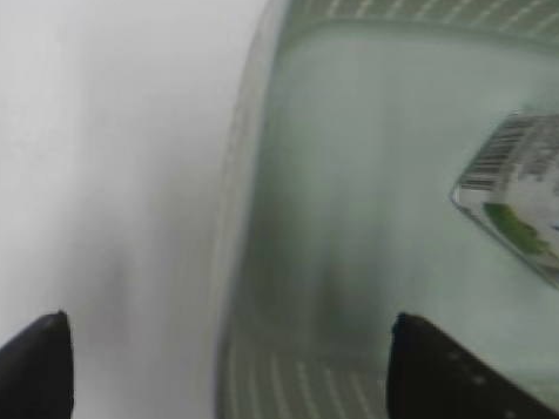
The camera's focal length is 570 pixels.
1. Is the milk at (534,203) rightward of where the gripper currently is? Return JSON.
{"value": true}
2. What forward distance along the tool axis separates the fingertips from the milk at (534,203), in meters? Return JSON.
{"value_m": 0.065}
